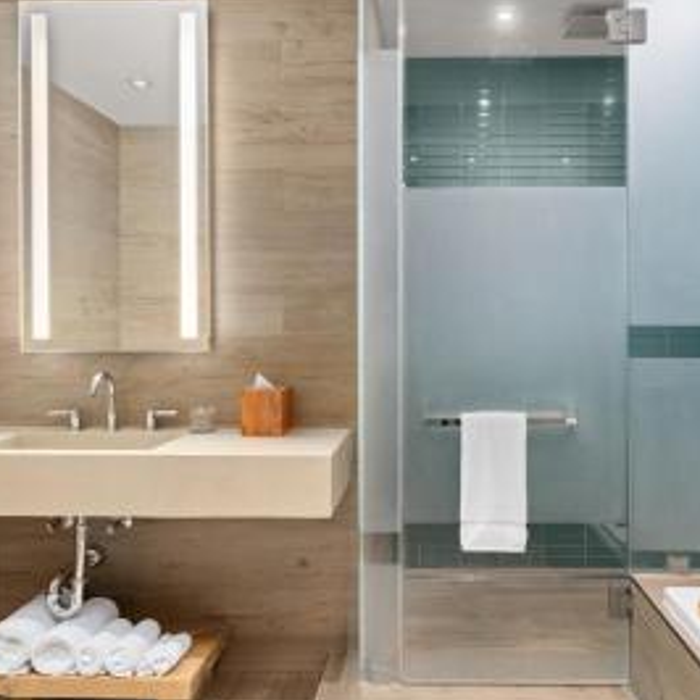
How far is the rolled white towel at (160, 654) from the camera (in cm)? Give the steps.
Edge pixels: (143, 675), (187, 632)
Real span ≈ 18.2 cm
Span in the image = sqrt((187 - 143)^2 + (675 - 632)^2) = 62 px
Focal length ≈ 980 px
Depth = focal length * real span / span in the image = 980 * 18.2 / 62 = 287.7 cm
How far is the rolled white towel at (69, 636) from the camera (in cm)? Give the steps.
Edge pixels: (102, 597), (43, 674)
Real span ≈ 28.6 cm
Span in the image = sqrt((102 - 43)^2 + (674 - 597)^2) = 97 px
Depth = focal length * real span / span in the image = 980 * 28.6 / 97 = 288.9 cm
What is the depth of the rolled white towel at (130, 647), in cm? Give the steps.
Edge pixels: (153, 619), (113, 675)
Real span ≈ 20.3 cm
Span in the image = sqrt((153 - 113)^2 + (675 - 619)^2) = 69 px
Depth = focal length * real span / span in the image = 980 * 20.3 / 69 = 288.3 cm
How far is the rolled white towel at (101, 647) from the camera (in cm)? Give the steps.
Edge pixels: (120, 617), (88, 675)
Real span ≈ 19.5 cm
Span in the image = sqrt((120 - 88)^2 + (675 - 617)^2) = 66 px
Depth = focal length * real span / span in the image = 980 * 19.5 / 66 = 289.5 cm
